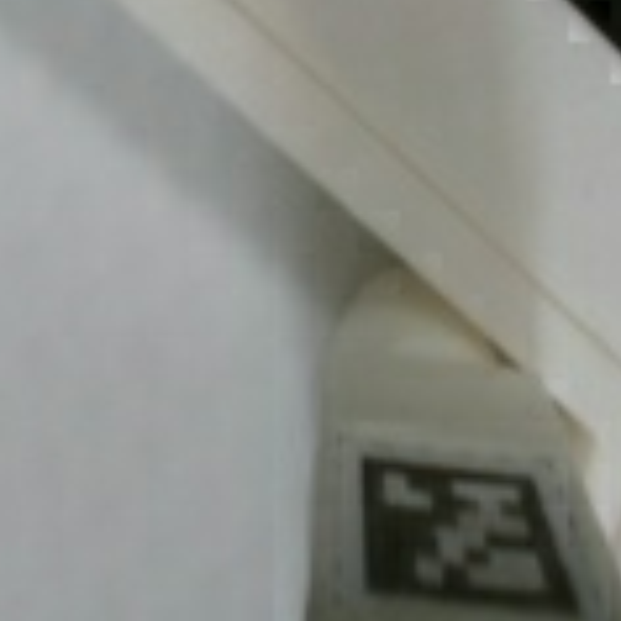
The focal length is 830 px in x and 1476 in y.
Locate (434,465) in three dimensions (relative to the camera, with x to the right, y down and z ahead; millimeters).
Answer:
(14, 10, 96)

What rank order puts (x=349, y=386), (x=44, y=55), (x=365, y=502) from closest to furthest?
(x=365, y=502), (x=349, y=386), (x=44, y=55)

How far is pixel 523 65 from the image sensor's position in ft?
0.35

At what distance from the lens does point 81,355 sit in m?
0.14

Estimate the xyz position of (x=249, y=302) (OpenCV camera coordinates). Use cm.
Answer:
(-1.0, -0.1, 14.1)

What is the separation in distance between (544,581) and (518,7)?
0.05m

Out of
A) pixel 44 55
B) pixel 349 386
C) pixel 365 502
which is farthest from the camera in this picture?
pixel 44 55

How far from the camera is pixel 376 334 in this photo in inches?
5.02

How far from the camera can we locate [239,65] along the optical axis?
0.359ft

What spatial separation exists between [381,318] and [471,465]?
36 mm

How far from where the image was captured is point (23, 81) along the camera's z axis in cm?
13.8

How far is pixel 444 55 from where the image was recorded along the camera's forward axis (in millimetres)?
107

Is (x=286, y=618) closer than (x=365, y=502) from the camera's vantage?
No

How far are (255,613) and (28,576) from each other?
0.04 metres

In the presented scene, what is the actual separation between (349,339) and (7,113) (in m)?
0.06

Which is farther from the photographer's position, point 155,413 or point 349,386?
point 155,413

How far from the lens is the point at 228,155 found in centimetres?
13.8

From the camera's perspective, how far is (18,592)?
0.15 m

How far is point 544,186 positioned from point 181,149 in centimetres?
5.9

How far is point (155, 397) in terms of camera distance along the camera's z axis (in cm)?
14.4

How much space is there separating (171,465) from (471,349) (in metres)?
0.06

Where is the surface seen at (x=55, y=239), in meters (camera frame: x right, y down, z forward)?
(-0.041, -0.006, 0.141)
